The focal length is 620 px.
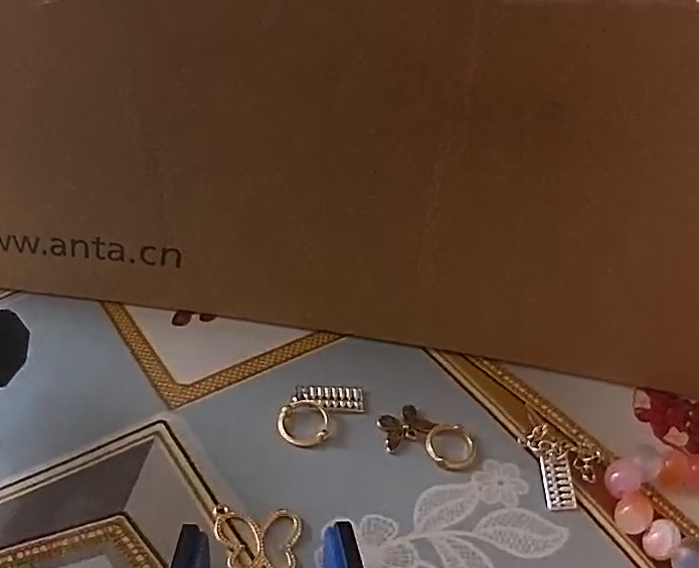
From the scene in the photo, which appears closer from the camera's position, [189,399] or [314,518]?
[314,518]

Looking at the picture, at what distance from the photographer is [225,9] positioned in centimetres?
11.8

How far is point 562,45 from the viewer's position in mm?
115

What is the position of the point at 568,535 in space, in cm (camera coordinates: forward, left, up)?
(13.2, -5.4, -5.7)

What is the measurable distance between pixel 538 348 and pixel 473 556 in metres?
0.06

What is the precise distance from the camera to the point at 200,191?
0.15 m

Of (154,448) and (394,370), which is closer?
(154,448)

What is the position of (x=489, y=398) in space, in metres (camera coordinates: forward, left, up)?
(0.162, -0.038, -0.030)

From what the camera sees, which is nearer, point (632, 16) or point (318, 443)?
point (632, 16)

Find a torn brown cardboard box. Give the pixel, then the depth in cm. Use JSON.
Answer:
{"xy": [404, 170], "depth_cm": 13.9}

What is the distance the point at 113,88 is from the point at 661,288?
0.469 feet

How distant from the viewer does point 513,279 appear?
0.15 metres

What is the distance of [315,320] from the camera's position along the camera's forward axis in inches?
6.80

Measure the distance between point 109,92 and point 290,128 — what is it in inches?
1.71

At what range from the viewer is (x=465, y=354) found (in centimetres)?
17.3

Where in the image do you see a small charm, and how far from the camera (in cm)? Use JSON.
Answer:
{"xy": [404, 428], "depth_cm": 15.1}

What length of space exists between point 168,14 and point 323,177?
51 mm

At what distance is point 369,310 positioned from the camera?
16.8cm

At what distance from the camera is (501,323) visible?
164 millimetres
